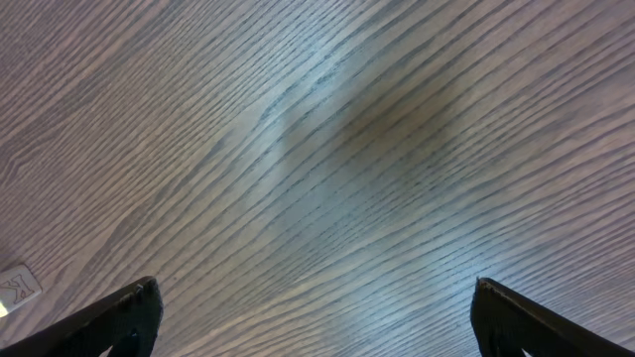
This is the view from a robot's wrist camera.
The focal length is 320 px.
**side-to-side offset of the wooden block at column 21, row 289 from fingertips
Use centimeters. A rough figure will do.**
25 left

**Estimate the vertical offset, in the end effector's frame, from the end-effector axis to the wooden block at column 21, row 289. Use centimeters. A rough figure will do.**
13 down

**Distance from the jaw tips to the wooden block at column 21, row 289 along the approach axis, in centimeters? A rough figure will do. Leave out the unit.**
13

